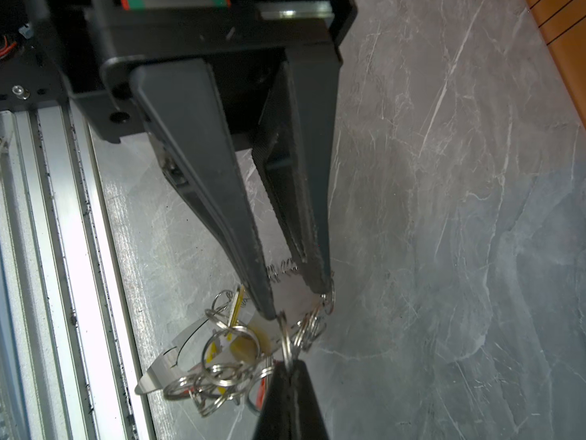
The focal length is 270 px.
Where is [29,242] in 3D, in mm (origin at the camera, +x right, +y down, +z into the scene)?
(-252, 21, 254)

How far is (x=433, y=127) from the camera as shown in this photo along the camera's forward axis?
1.253 ft

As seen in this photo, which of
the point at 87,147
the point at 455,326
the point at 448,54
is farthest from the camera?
the point at 448,54

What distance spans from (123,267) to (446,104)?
0.460 metres

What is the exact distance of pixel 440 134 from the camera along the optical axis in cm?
38.3

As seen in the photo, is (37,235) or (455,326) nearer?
(37,235)

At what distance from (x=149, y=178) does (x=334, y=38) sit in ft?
0.815

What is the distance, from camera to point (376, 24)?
1.296ft

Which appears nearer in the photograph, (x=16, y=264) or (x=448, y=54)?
(x=16, y=264)

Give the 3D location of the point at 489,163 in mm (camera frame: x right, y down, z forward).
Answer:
(283, -77, 392)

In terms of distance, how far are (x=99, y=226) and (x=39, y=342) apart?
4.22 inches

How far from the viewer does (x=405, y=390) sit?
0.304 meters

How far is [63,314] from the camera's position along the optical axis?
250 millimetres

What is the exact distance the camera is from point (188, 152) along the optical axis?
2.99 inches

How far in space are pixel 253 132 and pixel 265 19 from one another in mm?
45

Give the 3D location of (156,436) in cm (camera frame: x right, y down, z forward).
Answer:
(-12.6, 18.7, 24.7)

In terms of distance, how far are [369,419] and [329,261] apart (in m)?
0.274

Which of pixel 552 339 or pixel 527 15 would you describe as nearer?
pixel 552 339

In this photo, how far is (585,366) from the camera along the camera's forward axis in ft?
1.191

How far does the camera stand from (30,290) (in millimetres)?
247

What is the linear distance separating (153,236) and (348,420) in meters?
0.273

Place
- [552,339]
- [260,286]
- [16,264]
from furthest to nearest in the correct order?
[552,339], [16,264], [260,286]

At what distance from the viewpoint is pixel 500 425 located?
12.65 inches
